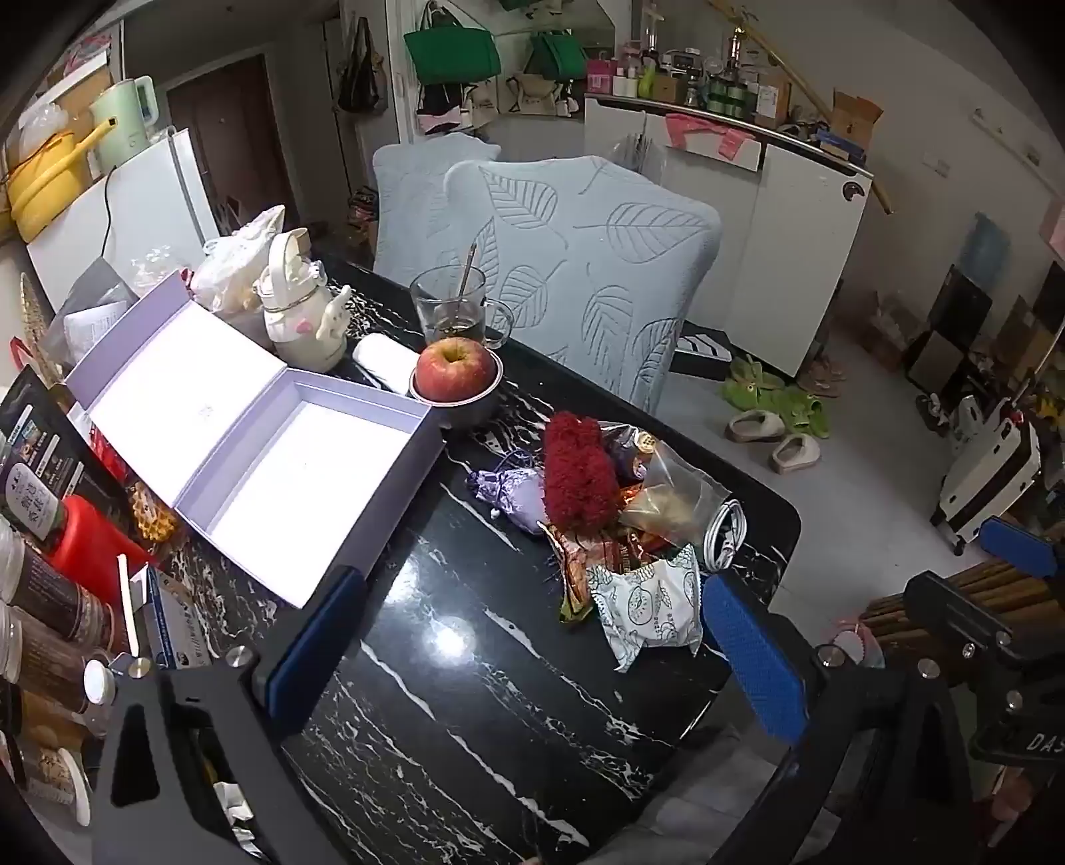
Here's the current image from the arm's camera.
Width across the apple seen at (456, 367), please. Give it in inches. roughly 3.2 inches
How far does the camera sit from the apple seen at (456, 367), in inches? Close to 14.9 inches.
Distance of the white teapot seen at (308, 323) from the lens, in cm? Somewhere near 42.8 centimetres.
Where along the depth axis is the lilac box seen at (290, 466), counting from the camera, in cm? Maybe 40.5 centimetres.
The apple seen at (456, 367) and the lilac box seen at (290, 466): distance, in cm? Somewhere around 22.4 centimetres.
